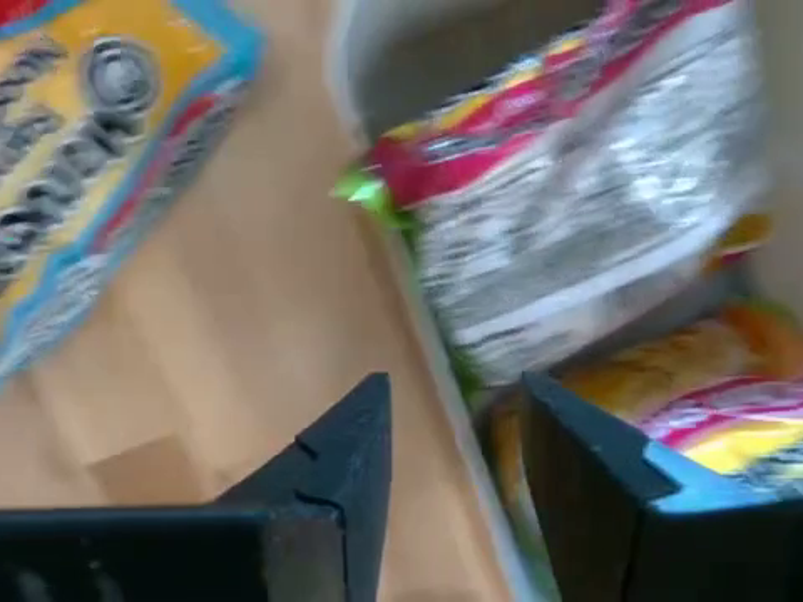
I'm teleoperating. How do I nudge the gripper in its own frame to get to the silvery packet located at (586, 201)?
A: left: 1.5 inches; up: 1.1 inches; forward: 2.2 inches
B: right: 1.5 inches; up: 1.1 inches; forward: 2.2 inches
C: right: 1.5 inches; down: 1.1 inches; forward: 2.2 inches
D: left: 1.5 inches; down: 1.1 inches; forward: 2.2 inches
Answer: B: right: 1.5 inches; up: 1.1 inches; forward: 2.2 inches
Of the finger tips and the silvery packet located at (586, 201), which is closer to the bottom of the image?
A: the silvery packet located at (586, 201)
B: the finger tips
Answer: B: the finger tips
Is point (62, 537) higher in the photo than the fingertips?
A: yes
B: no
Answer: B: no
